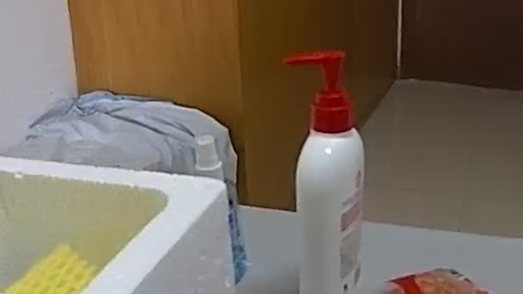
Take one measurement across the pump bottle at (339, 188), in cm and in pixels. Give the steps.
True span ≈ 4.9 cm
Opposite edges: (295, 191), (364, 187)
Span in pixels = sqrt((364 - 295)^2 + (191 - 187)^2) = 69 px
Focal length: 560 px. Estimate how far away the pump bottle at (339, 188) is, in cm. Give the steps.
Depth = focal length * true span / span in pixels = 560 * 4.9 / 69 = 39.8 cm
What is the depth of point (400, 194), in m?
2.29
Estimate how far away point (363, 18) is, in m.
2.77
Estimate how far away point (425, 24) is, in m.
3.67
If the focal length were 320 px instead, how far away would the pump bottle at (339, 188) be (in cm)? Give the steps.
Depth = focal length * true span / span in pixels = 320 * 4.9 / 69 = 22.7 cm
